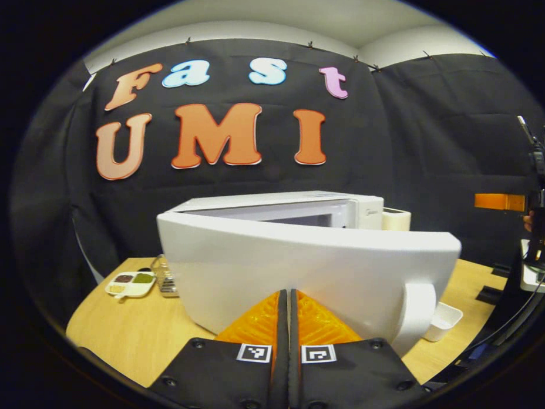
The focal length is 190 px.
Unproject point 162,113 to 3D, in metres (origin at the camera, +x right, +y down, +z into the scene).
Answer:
(-0.493, -0.460, 0.638)

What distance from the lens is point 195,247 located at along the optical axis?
20.3 centimetres

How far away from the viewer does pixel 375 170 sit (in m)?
0.94

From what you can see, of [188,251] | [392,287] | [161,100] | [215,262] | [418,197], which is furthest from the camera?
[418,197]

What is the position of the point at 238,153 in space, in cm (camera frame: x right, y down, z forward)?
(-14.2, -24.1, 74.5)

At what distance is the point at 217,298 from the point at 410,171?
3.884 feet

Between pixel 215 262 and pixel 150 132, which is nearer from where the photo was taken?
pixel 215 262

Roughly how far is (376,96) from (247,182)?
112.7cm

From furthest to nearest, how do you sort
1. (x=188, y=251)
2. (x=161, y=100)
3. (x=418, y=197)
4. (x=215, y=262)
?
1. (x=418, y=197)
2. (x=161, y=100)
3. (x=188, y=251)
4. (x=215, y=262)

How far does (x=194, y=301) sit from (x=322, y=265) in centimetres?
24.3

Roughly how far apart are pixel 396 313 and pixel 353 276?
5.6 centimetres

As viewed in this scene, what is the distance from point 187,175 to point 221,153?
0.566 ft

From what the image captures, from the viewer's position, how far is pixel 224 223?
0.611ft

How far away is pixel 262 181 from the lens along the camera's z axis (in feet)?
2.58

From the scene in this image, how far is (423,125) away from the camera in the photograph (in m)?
0.76

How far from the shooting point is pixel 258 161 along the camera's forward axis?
0.77m

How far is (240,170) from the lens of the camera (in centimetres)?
75.7

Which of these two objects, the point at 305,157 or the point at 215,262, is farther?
the point at 305,157

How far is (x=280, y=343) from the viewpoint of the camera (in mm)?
76

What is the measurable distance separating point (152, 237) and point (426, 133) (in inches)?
61.49

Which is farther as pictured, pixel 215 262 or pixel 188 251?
pixel 188 251

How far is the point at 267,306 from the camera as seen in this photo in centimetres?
11.6

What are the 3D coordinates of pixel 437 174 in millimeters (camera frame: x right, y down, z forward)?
(893, -198, 720)
